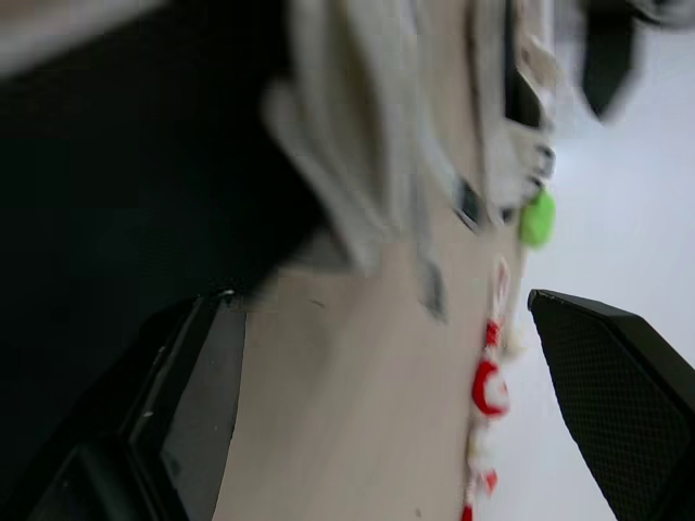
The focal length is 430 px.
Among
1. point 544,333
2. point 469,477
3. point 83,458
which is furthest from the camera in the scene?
point 469,477

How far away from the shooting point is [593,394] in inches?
3.03

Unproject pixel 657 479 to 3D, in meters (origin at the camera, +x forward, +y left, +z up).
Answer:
(0.061, -0.045, -0.031)

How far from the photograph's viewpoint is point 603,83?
8.56 inches

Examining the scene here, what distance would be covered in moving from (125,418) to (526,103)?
0.417m

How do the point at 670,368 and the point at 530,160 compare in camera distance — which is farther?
the point at 530,160

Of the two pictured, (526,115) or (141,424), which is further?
(526,115)

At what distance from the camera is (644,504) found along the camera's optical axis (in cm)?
6.3

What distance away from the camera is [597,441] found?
7.5 centimetres

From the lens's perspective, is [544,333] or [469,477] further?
[469,477]

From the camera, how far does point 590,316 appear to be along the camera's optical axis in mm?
78

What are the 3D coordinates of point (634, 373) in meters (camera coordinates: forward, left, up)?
(0.066, -0.045, -0.017)

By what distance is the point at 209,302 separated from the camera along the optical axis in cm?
7.8

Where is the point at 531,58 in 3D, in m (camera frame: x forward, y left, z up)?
(0.421, -0.182, 0.205)

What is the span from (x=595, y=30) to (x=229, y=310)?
24.7 cm

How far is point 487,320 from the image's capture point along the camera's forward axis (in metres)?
0.555

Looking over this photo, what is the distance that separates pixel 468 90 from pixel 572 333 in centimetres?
34.3

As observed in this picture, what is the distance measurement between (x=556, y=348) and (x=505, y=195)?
38.4 centimetres

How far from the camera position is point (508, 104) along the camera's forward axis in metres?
0.381

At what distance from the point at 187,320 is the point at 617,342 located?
0.072 meters

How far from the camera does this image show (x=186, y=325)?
2.79 inches

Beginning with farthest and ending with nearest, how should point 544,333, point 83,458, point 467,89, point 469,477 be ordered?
point 469,477 → point 467,89 → point 544,333 → point 83,458

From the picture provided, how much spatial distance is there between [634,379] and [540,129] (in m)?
0.369
